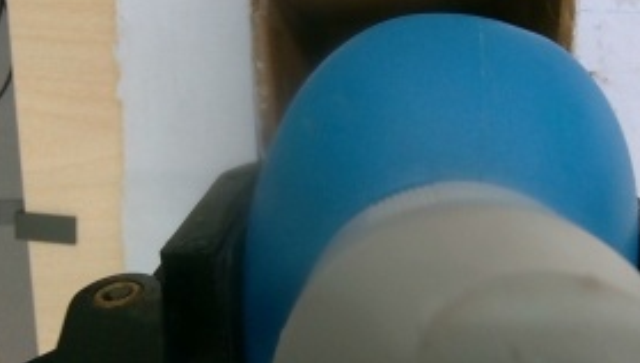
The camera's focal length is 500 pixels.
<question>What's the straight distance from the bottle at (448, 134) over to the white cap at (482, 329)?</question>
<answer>The distance separating the bottle at (448, 134) and the white cap at (482, 329) is roughly 34mm.</answer>
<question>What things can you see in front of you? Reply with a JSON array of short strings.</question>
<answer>["blue rounded object with a whitish top", "black gripper parts", "brown box-like object", "white surface", "light wooden strip", "dark tape-like patch"]</answer>
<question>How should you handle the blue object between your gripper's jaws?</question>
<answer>Hold it by its blue body with a firm but gentle grip, and avoid squeezing it hard or pulling on its top.</answer>
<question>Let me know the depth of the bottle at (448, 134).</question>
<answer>Seen from the camera, the bottle at (448, 134) lies at a depth of 78mm.</answer>
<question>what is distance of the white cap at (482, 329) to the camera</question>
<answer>In this image, the depth of the white cap at (482, 329) is roughly 54mm.</answer>
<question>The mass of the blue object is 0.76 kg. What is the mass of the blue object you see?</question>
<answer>0.76 kg</answer>
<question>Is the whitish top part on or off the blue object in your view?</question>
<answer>The whitish top part is on the blue object.</answer>
